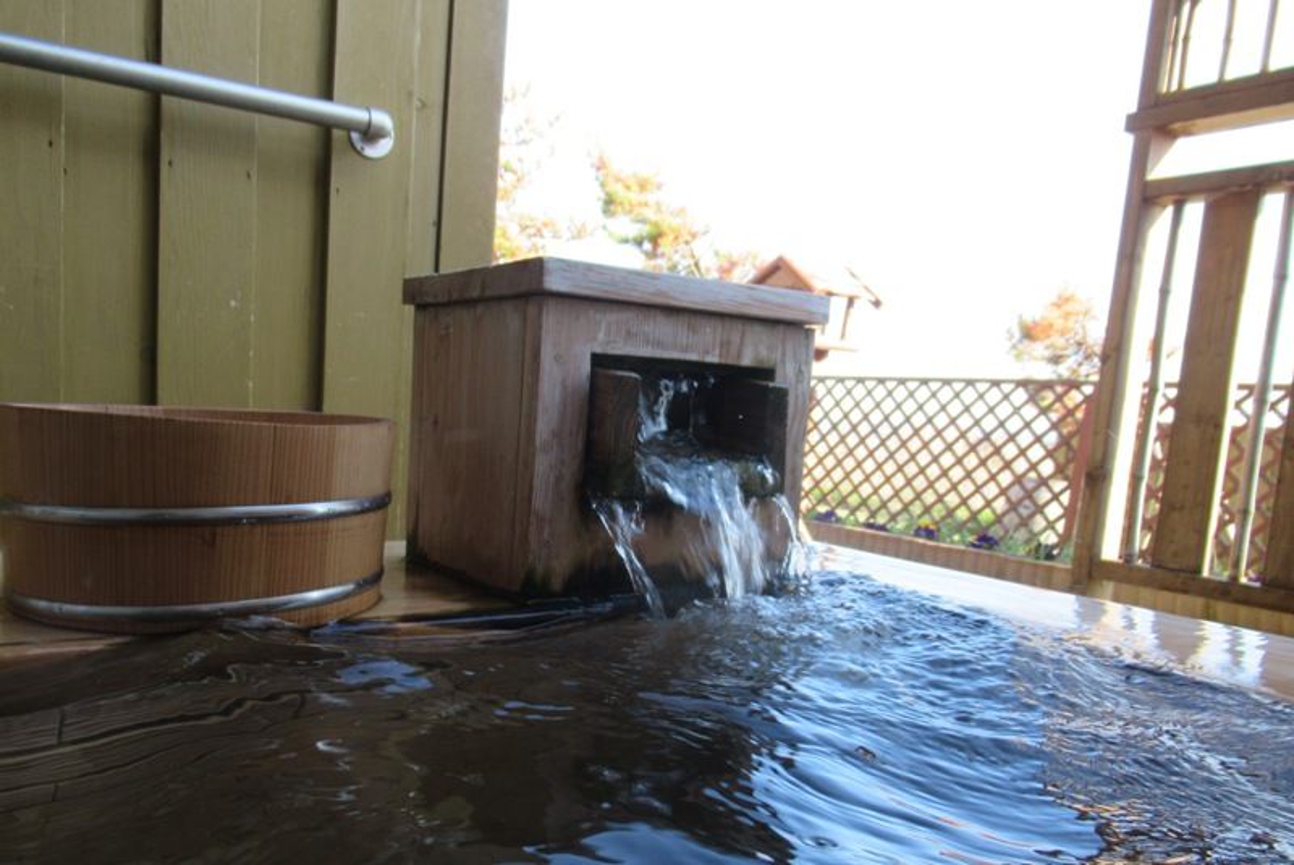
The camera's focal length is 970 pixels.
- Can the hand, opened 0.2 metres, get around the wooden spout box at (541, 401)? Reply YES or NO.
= NO
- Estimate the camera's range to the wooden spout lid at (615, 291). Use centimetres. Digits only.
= 90.6
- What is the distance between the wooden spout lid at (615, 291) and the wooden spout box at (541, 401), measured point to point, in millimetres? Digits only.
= 125
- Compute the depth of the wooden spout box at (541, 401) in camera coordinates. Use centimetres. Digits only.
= 88.8
